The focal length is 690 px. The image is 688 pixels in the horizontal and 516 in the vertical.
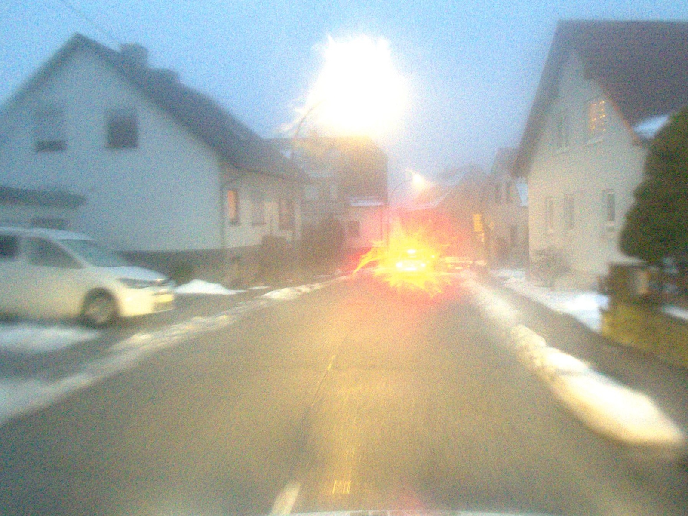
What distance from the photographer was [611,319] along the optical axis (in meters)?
11.0

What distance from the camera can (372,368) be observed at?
9.19 m

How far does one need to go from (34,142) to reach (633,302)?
2266cm

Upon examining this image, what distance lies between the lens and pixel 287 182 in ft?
111

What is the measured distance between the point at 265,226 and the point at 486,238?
41067 mm

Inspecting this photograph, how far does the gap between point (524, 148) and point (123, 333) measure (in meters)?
20.3

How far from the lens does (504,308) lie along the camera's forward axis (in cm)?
1581

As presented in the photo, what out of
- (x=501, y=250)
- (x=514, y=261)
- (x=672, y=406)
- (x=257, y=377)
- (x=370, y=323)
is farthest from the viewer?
(x=501, y=250)

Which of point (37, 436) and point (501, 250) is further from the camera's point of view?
point (501, 250)

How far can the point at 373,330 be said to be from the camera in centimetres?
1332

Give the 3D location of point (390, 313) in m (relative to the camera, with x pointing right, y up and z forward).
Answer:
(1.12, -1.27, 16.70)

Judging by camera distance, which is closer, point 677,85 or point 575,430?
point 575,430

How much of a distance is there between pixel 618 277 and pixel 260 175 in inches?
806

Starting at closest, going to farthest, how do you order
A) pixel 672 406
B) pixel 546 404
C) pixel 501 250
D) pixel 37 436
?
pixel 37 436 < pixel 672 406 < pixel 546 404 < pixel 501 250

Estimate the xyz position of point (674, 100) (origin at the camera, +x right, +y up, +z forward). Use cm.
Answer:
(938, 426, 1939)

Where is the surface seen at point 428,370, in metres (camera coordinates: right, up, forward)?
(1.09, -1.39, 8.92)

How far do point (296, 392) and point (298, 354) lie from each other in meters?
2.65

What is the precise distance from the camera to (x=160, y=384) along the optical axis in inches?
318

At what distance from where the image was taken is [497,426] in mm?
6262

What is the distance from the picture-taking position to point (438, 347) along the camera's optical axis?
429 inches

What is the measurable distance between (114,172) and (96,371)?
17.9 m

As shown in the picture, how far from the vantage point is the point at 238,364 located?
9427 millimetres

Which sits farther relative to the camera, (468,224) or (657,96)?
(468,224)
